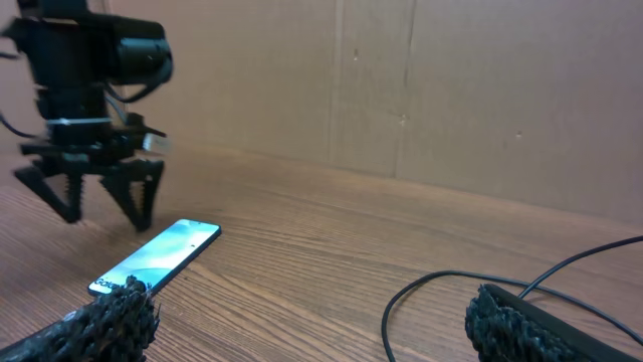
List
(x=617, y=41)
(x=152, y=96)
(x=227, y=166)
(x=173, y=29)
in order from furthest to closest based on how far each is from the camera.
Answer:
(x=152, y=96), (x=173, y=29), (x=227, y=166), (x=617, y=41)

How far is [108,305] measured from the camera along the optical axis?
75mm

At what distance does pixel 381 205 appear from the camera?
0.544 m

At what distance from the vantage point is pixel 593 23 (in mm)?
440

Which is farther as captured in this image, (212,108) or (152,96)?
(152,96)

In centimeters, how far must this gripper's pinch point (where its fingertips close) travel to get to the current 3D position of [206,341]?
26.3

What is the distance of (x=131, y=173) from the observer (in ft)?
1.075

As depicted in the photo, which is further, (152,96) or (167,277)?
(152,96)

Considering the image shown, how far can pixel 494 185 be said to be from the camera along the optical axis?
56.6cm

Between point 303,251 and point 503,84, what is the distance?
0.404 m

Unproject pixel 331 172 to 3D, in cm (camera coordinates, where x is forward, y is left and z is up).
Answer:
(67.5, -2.6, 1.5)

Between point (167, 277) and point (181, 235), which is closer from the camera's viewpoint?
point (167, 277)

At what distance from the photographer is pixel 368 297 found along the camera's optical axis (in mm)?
357

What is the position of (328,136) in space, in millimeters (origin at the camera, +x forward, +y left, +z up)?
(680, -19, 90)

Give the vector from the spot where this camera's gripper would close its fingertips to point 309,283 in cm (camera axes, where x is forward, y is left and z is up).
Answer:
(28.2, 1.0, -8.5)

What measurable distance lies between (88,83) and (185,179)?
34.3cm

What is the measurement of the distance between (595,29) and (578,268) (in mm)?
323

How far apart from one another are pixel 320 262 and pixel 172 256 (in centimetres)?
18.7

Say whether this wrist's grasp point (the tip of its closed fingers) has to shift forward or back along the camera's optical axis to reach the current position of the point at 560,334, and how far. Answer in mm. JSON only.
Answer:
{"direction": "back", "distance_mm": 30}

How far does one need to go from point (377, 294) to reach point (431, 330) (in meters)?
0.066

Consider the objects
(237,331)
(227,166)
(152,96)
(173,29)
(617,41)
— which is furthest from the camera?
(152,96)

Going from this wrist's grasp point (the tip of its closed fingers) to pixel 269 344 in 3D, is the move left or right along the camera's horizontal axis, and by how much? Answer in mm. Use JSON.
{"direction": "left", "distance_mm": 45}

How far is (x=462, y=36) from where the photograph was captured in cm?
51.4

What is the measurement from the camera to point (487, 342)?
8.9 centimetres

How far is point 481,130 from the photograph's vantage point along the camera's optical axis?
0.546 m

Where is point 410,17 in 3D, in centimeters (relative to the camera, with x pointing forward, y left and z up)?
(53.9, -15.3, 26.9)

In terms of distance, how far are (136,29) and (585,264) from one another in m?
0.595
